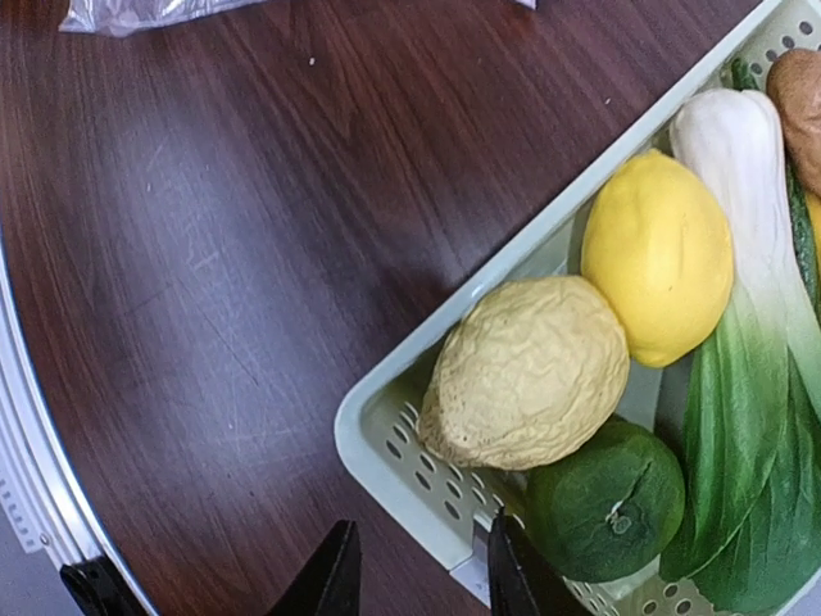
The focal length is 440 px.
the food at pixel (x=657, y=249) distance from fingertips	12.3 cm
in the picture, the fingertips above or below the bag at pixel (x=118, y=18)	below
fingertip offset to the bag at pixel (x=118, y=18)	19.1 cm left, 17.8 cm up and 18.2 cm forward
